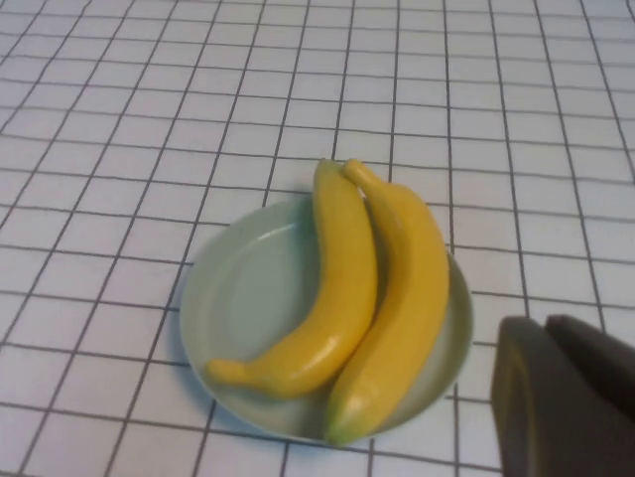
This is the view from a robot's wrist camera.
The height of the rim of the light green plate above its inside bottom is 14 mm.
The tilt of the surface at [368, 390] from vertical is 78°.
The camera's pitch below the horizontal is 50°.
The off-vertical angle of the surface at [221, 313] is 89°.
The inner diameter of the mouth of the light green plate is 176 mm.
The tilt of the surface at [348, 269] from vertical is 87°.
